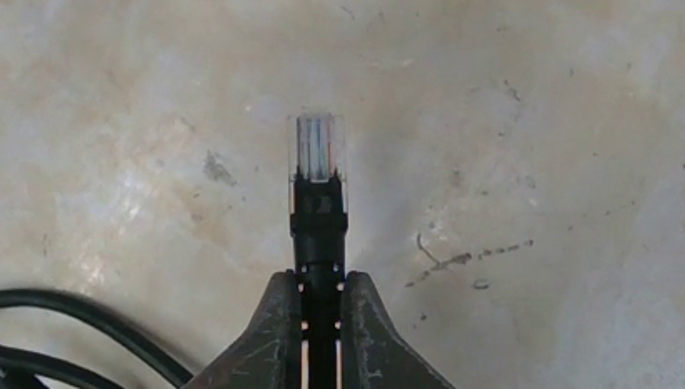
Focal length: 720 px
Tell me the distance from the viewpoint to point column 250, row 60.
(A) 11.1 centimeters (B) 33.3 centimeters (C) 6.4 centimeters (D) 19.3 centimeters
(D)

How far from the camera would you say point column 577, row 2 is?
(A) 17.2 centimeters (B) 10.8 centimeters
(A)

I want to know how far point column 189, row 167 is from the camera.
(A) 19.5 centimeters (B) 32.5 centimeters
(A)

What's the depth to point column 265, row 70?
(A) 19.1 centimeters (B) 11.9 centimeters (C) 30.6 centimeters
(A)

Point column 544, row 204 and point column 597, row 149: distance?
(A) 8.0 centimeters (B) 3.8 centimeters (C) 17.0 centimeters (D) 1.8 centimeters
(D)

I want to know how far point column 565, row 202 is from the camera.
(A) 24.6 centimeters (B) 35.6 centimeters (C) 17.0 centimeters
(C)

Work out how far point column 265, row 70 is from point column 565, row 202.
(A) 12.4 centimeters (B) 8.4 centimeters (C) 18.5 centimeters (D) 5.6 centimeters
(B)

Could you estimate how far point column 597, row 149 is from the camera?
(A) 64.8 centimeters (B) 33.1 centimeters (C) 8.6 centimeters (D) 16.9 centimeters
(D)

